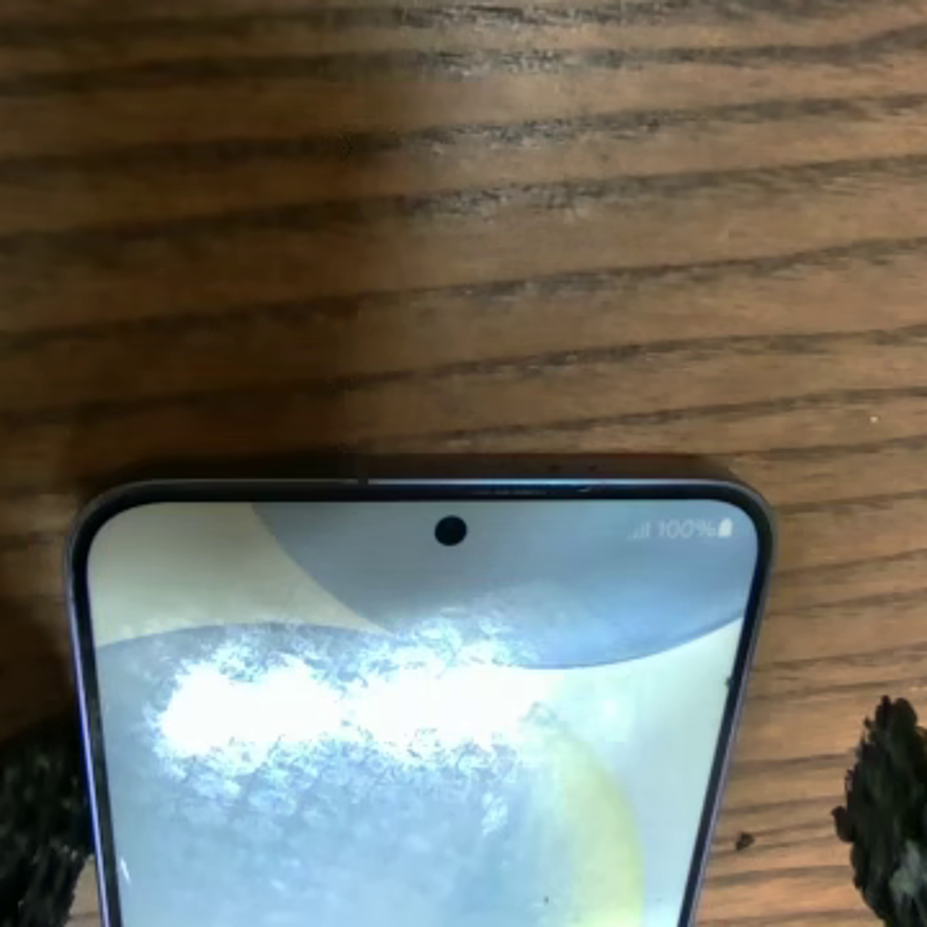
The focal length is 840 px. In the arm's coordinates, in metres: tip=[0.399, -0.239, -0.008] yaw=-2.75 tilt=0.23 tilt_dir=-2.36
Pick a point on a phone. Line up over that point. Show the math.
Phone: pixel (410, 665)
Where the gripper would land: (475, 760)
Error right in the image: about -0.007 m
Error up in the image: about 0.014 m
Image right, in the arm's axes = (cos(yaw), sin(yaw)) = (cos(-2.75), sin(-2.75)) = (-0.924, -0.382)
Image up, in the arm's axes = (-sin(yaw), cos(yaw)) = (0.382, -0.924)
Move = error right * image right + error up * image up = -0.007 * (-0.924, -0.382) + 0.014 * (0.382, -0.924) = (0.012, -0.010) m
New position = tip + move = (0.399, -0.239) + (0.012, -0.010) = (0.411, -0.249) m
Length of the move = sqrt(0.012^2 + (-0.010)^2) = 0.016 m
Lined up before the move (within 0.02 m)? 0.016 < 0.02, so yes
